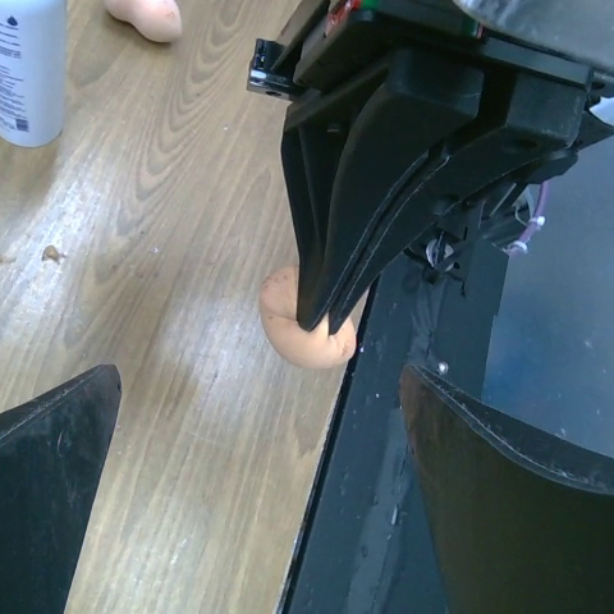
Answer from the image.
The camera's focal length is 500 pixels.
If the image were rotated 180 degrees, which side of the white bottle at (18, 35) would the peach egg-shaped sponge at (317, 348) be on, right or left?
a) left b) right
a
To tow the peach egg-shaped sponge farther from the white bottle at (18, 35), which way should the robot drag it, left or right?
a) left b) right
b
Would a line sliding down from the top of the photo reach the white bottle at (18, 35) before the peach egg-shaped sponge?
a) no b) yes
b
